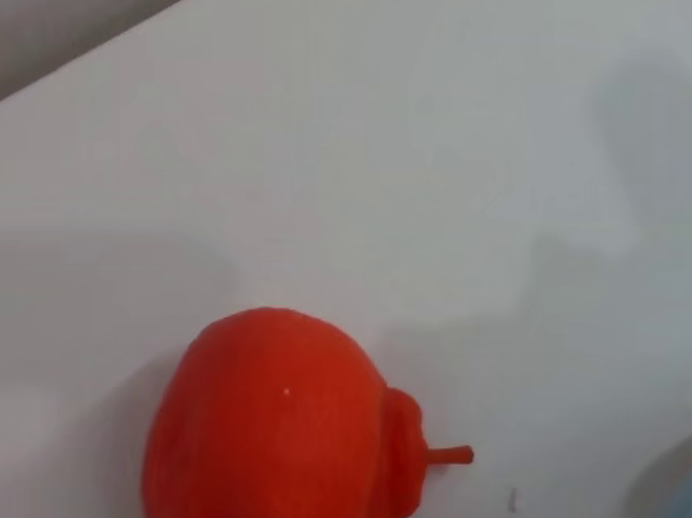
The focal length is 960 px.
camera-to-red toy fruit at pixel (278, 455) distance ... 24.9 cm
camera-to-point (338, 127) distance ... 36.2 cm
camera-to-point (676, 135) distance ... 38.4 cm
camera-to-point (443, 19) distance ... 39.0 cm
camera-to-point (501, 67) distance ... 38.5 cm
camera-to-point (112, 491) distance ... 29.8 cm
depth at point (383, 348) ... 33.0 cm
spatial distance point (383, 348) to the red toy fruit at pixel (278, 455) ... 8.9 cm
